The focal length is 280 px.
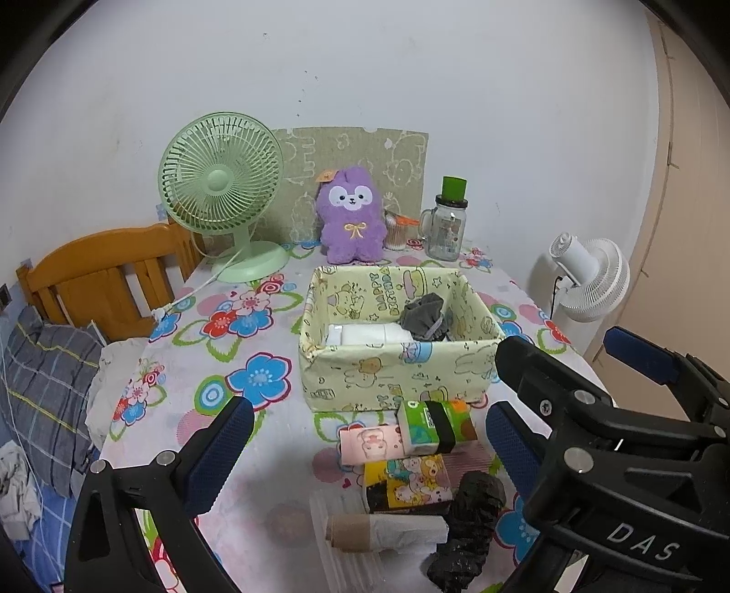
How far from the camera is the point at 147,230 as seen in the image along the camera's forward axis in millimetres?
523

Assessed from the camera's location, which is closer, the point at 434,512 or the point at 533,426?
the point at 434,512

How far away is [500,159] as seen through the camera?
2.000 ft

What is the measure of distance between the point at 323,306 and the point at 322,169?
40.1 centimetres

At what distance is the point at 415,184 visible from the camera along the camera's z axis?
63.5cm

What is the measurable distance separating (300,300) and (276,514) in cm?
34.0

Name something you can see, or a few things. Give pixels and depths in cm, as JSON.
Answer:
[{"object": "white floor fan", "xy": [589, 274], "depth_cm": 63.5}, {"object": "black crumpled cloth", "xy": [470, 525], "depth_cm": 17.3}, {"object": "green desk fan", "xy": [219, 183], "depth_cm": 35.4}, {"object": "flowered table", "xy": [219, 347], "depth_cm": 36.4}, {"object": "yellow cartoon-print fabric box", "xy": [388, 379], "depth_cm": 26.1}, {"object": "paper roll", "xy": [379, 532], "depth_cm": 17.0}]

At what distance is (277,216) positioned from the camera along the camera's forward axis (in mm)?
628

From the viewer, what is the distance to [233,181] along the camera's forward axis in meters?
0.364

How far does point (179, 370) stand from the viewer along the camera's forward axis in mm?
322

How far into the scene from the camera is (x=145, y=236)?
53.1 centimetres

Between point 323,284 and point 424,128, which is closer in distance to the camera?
point 323,284

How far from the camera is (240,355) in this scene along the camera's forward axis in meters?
0.356

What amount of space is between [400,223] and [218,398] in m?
0.487

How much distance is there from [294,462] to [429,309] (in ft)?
0.785

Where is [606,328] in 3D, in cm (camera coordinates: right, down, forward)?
(117.2, 4.7, 101.3)

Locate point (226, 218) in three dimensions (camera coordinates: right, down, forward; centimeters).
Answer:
(-23.7, -16.9, 40.8)

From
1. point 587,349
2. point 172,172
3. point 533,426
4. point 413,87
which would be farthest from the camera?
point 587,349
